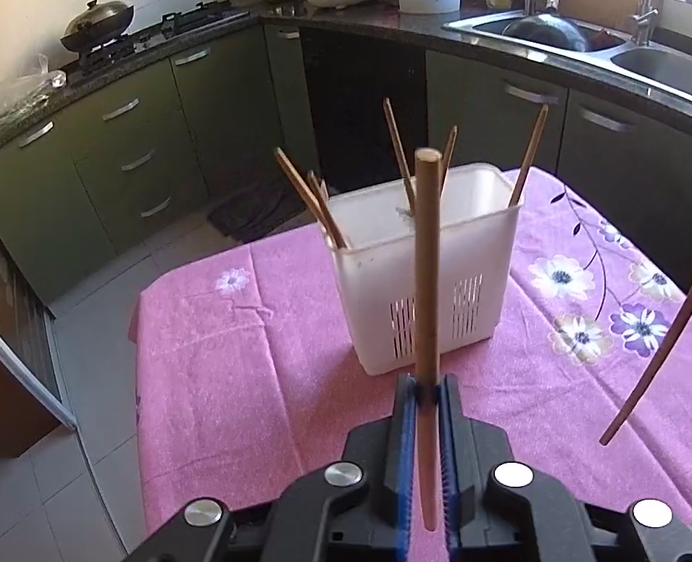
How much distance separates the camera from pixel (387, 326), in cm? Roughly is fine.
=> about 35 cm
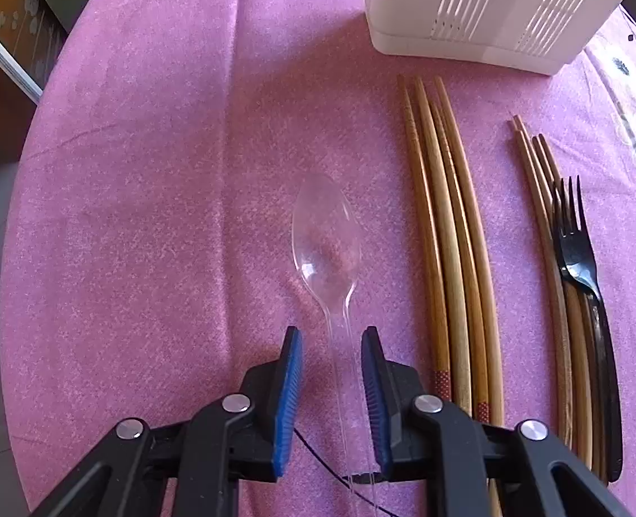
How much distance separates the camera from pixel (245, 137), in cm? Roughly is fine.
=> about 16 cm
